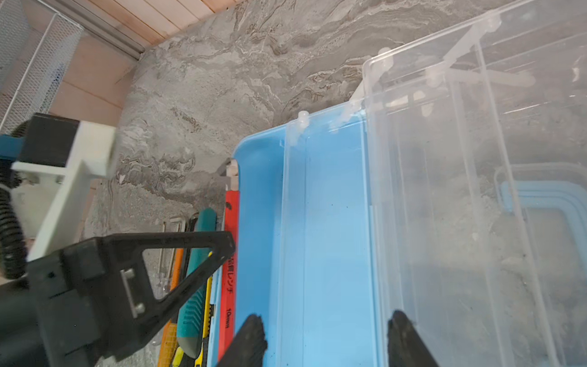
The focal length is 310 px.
How far does the camera sit from pixel [437, 207], in inches? Reply in plain English. Answer: The camera is separated from pixel [437, 207] by 10.0 inches.
Tell me which of pixel [582, 166] and pixel [170, 28] sits nearer to the lens. Reply in plain English. Answer: The nearer to the camera, of pixel [582, 166] and pixel [170, 28], is pixel [582, 166].
What's the camera depth reading for pixel [364, 332], in inches? Reply in plain English. Answer: The camera sees pixel [364, 332] at a depth of 10.5 inches.
